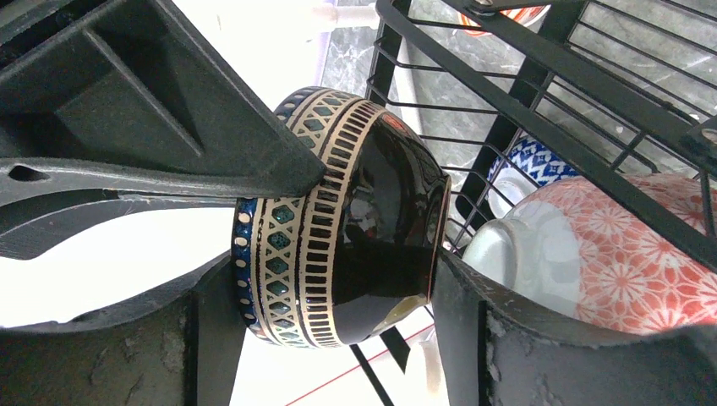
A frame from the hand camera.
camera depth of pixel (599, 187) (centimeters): 9.8
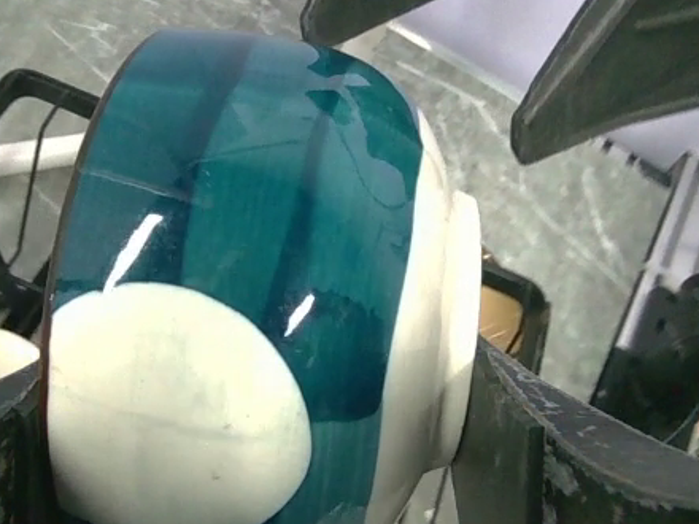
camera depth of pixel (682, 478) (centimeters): 7.0
